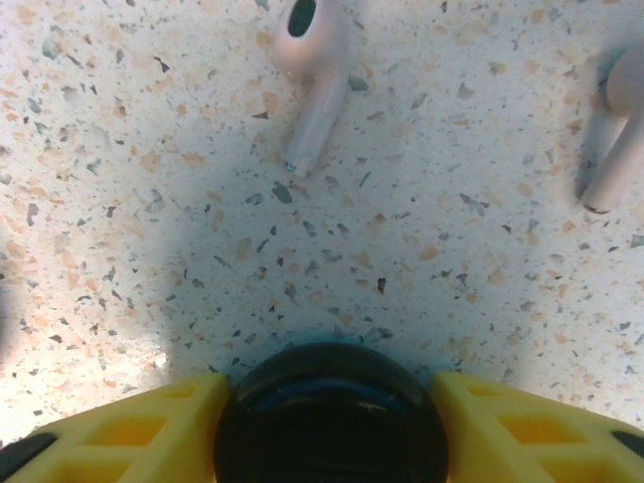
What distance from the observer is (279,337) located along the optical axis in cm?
9.0

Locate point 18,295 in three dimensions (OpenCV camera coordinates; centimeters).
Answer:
(-6.9, 1.1, 8.8)

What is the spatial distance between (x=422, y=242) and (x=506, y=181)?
0.02 meters

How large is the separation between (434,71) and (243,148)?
41mm

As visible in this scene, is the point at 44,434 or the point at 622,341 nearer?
the point at 44,434

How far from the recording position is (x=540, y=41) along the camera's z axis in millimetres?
75

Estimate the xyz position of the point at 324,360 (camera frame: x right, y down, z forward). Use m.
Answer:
(0.000, 0.023, 0.077)

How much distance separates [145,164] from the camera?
8.1 centimetres

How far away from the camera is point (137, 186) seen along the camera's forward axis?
8.2cm

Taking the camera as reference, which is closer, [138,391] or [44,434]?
[44,434]

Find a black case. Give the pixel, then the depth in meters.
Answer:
(330, 413), 0.073 meters

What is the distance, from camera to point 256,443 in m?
0.07

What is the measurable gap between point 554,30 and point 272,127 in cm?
5.8

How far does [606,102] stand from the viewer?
7.7 cm

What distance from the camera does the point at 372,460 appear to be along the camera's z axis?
7.4cm

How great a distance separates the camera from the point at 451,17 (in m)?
0.07

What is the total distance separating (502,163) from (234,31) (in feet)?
0.20
